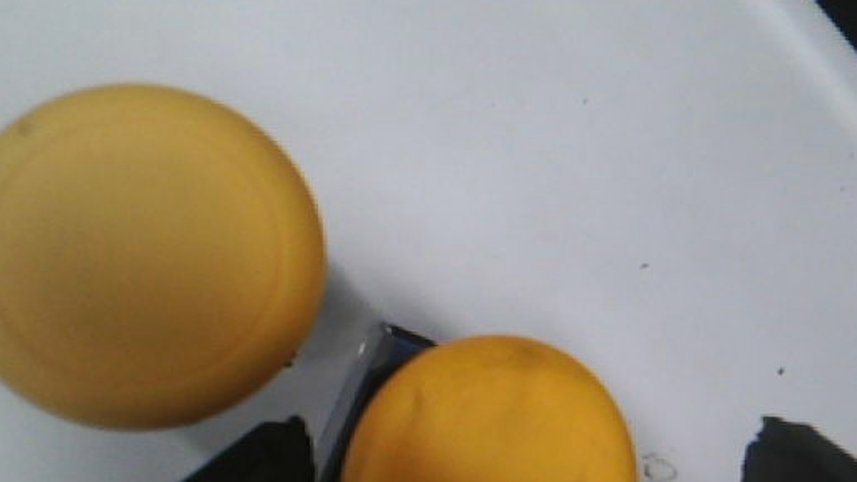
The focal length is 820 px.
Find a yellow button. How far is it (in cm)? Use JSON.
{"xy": [161, 236], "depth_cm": 9.2}
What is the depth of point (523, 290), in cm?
18.4
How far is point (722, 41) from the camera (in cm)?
20.6
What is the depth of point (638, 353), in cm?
19.2
